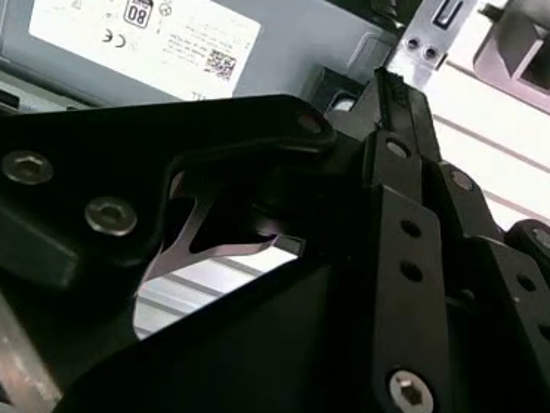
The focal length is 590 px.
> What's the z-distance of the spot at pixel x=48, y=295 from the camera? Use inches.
3.0
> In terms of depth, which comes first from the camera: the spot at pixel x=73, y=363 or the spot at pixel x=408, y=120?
spot at pixel x=73, y=363
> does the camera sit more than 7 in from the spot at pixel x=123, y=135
No.
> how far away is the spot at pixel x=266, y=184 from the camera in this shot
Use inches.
4.3
